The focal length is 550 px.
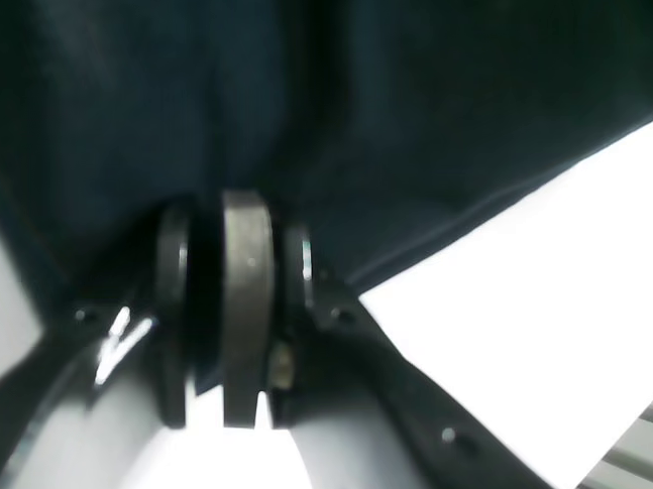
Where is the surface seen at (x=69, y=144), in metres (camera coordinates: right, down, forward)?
(-0.049, -0.019, 0.098)

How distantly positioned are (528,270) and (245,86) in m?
0.111

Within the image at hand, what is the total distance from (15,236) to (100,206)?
0.017m

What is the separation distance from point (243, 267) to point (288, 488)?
6.8 centimetres

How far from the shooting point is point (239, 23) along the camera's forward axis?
0.115 metres

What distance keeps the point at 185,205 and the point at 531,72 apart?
105 millimetres

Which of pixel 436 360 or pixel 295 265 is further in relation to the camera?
pixel 436 360

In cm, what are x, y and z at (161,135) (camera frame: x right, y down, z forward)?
(-3.3, -2.2, 10.6)

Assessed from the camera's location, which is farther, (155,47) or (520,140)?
(520,140)

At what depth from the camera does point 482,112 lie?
0.506ft

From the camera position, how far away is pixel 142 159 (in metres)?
0.104

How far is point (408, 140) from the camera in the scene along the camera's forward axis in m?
0.140

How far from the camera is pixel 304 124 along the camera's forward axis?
125mm

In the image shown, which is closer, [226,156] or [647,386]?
[226,156]

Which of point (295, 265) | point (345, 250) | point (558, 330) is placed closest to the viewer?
point (295, 265)

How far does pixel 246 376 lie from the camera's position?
0.318ft

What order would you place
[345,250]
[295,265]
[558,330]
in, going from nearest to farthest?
1. [295,265]
2. [345,250]
3. [558,330]

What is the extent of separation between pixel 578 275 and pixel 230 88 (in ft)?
0.447

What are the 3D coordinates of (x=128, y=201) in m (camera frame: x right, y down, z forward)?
(-0.039, -0.009, 0.103)

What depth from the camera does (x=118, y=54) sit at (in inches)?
4.00

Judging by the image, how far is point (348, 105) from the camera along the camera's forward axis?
12.9 centimetres

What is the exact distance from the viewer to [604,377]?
20.9 cm

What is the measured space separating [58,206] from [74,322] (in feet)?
0.094
